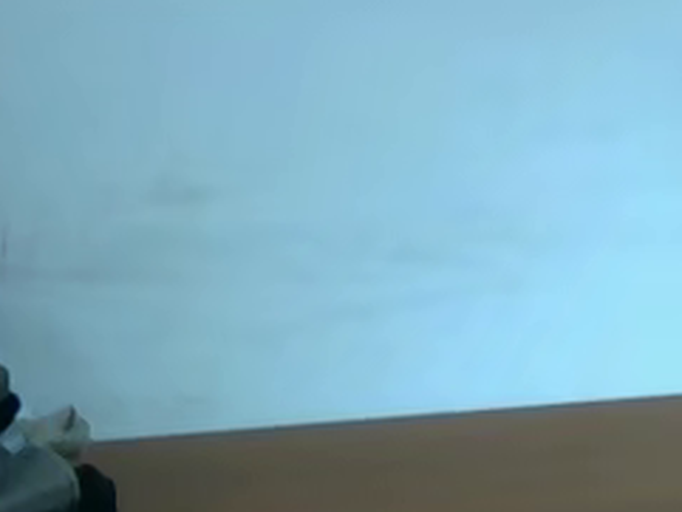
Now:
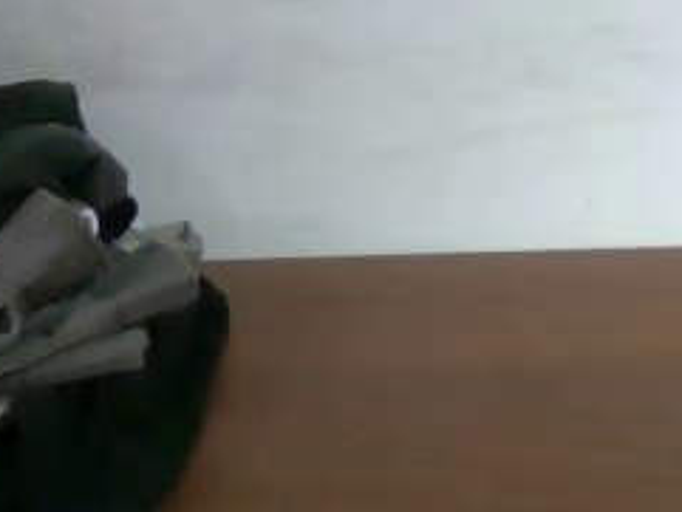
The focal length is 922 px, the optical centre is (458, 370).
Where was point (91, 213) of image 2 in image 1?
out of view
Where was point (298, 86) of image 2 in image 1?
[182, 273]
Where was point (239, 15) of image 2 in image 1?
[122, 210]
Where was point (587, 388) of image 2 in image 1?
out of view
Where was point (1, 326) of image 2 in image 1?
out of view
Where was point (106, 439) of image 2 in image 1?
out of view
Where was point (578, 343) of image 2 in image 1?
[462, 511]
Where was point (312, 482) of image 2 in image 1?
out of view
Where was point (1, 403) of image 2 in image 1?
out of view
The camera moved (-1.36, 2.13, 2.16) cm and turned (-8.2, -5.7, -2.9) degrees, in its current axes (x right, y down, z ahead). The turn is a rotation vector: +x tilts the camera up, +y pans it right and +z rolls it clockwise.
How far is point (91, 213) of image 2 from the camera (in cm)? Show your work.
Same point in image 1: out of view, so can't triangulate
Depth ≈ 40.5 cm
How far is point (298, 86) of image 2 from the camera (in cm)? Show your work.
Same point in image 1: (182, 273)
Lens distortion: small
Without the rotation = (182, 273) rotated by (8.2, 5.7, 2.9) degrees = (282, 129)
Parallax in y = 129 - 86 = 43 px
Pixels from centre = 129 - 370 = -241 px
Depth = (focal length × move down - pixels from centre × move ahead) / parallax = (922 × 2.13 - (-241) × 2.16) / 43 = (1963.86 - (-520.56)) / 43 = 2484.42 / 43 = 57.8 cm
